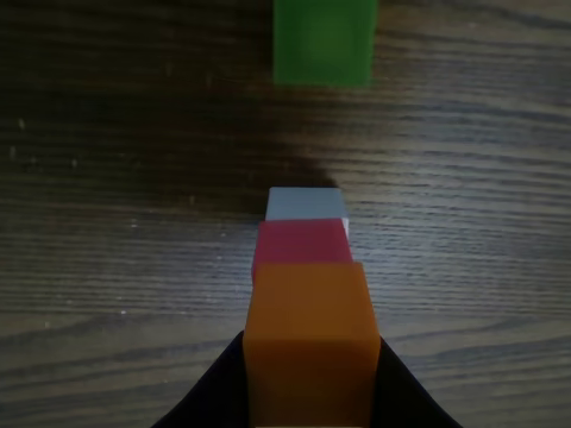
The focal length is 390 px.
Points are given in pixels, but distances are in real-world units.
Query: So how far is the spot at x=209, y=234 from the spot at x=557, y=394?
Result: 18.8cm
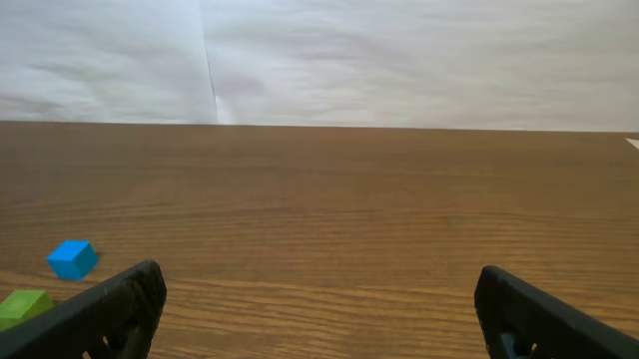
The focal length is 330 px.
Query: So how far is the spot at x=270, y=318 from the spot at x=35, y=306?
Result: 19.3cm
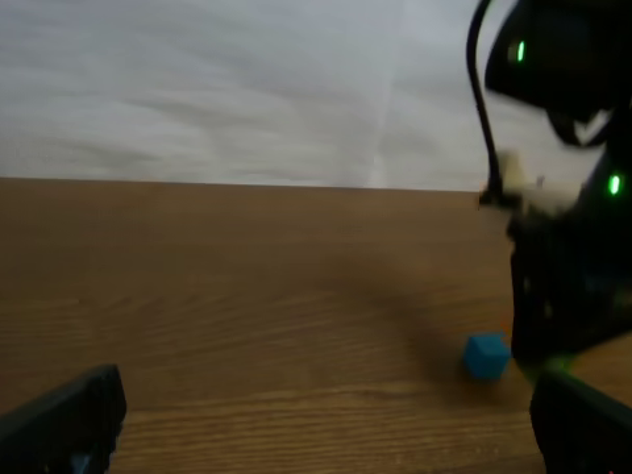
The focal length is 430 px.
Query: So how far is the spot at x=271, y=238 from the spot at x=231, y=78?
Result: 22.6cm
